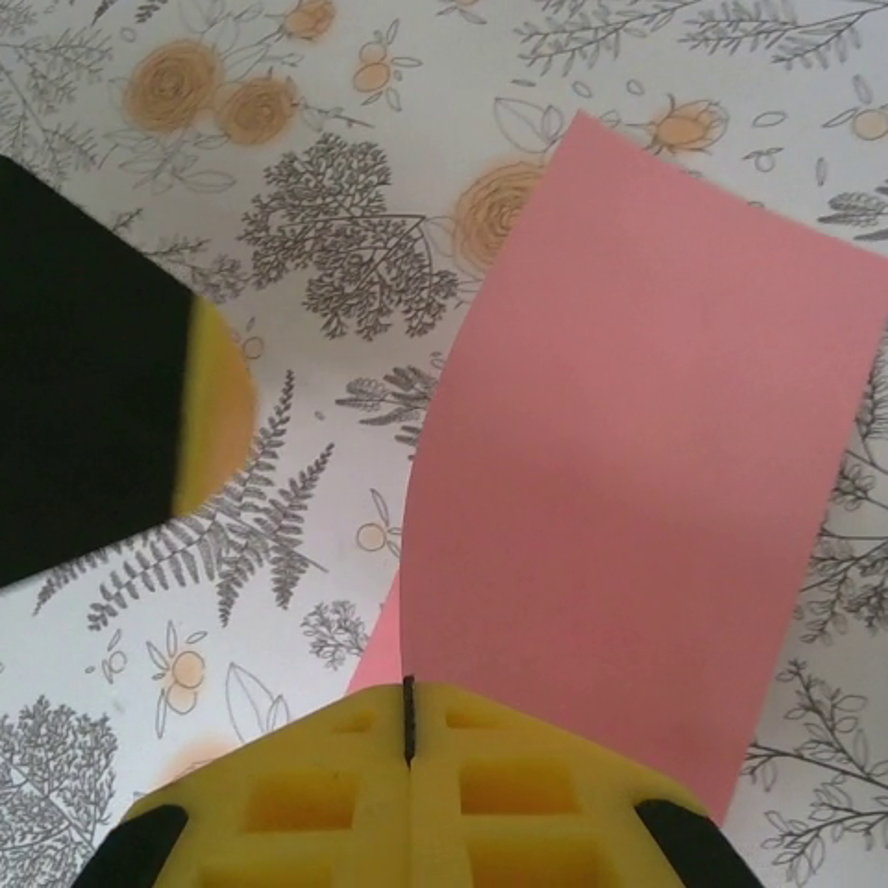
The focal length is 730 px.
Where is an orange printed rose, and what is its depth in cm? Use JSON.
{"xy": [174, 84], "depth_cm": 26.9}
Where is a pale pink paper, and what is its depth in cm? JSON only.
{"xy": [380, 666], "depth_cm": 19.6}
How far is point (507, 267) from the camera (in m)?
0.213
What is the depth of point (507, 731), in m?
0.076
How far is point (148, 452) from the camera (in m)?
0.108
